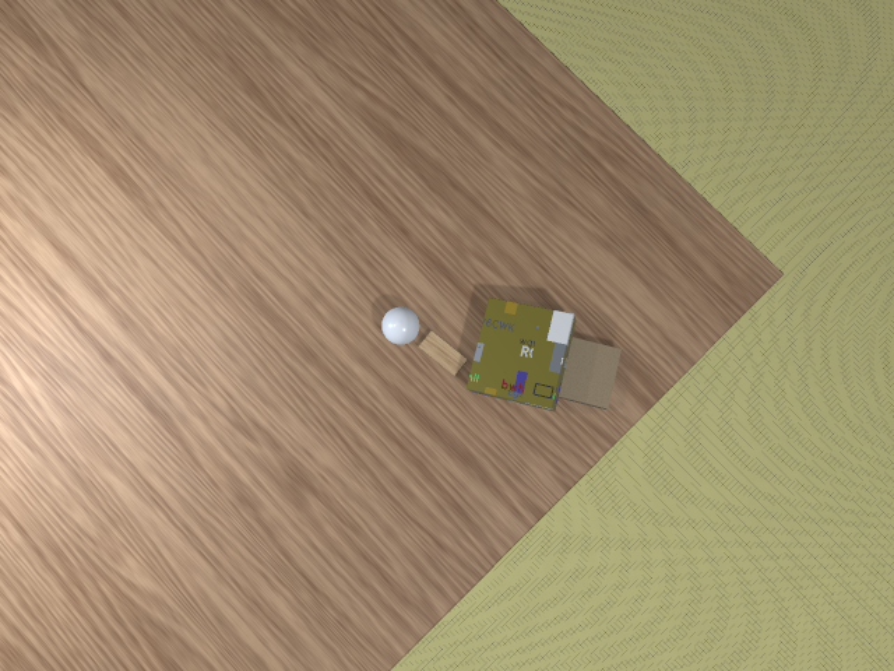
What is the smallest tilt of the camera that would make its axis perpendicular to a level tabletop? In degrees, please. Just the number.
8

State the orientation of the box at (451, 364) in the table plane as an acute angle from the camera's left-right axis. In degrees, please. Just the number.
39

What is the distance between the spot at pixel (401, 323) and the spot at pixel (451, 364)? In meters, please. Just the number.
0.078

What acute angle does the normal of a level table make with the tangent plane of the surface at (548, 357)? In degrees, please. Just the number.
75

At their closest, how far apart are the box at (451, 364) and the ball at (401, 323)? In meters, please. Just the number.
0.011

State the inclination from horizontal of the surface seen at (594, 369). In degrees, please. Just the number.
0

